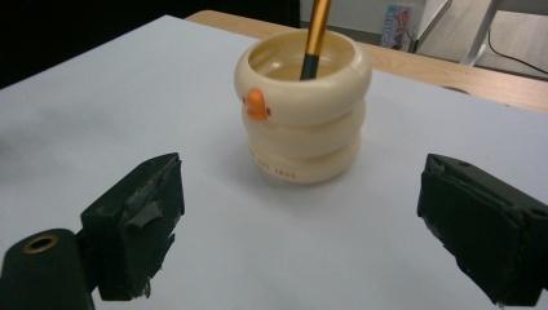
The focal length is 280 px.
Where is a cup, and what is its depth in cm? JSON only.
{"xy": [303, 110], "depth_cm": 18.1}
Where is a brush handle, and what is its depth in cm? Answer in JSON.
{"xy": [314, 39], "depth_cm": 19.7}
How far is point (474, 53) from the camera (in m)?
1.383
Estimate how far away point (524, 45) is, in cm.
148.7
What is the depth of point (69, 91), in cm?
40.4
